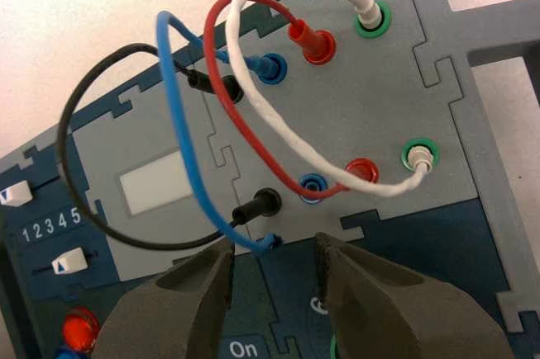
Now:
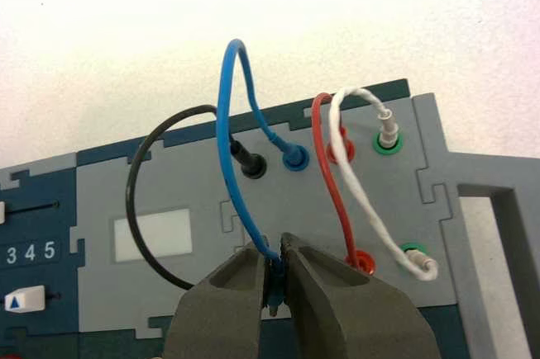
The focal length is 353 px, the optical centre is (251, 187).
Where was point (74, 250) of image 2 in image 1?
[94, 211]
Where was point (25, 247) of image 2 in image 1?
[56, 217]
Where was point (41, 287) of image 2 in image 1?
[79, 249]
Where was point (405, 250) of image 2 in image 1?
[409, 149]
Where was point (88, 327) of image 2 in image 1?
[126, 276]
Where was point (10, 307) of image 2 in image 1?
[58, 271]
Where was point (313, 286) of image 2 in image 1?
on the gripper
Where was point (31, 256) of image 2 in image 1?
[63, 223]
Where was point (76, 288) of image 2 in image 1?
[107, 245]
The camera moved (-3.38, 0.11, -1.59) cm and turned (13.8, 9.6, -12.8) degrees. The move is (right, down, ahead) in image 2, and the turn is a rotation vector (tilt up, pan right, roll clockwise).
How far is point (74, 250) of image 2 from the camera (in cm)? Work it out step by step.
In image 1: (94, 211)
Lens distortion: small
Corrected for the turn = (94, 211) rotated by (-13.8, -9.6, 12.8) degrees = (-3, 257)
Disparity in x = -3 - 74 = -77 px
Pixels from centre = -3 - 251 = -254 px
Depth = (focal length · move right - pixels from centre · move ahead) / disparity = (353 · (-3.38) - (-254) · (-1.59)) / (-77) = (-1193.14 - 403.86) / (-77) = -1597 / (-77) = 20.7 cm
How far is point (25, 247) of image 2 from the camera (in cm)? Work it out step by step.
In image 1: (56, 217)
Lens distortion: small
Corrected for the turn = (56, 217) rotated by (-13.8, -9.6, 12.8) degrees = (-52, 255)
Disparity in x = -52 - 25 = -77 px
Pixels from centre = -52 - 251 = -303 px
Depth = (focal length · move right - pixels from centre · move ahead) / disparity = (353 · (-3.38) - (-303) · (-1.59)) / (-77) = (-1193.14 - 481.77) / (-77) = -1674.91 / (-77) = 21.8 cm
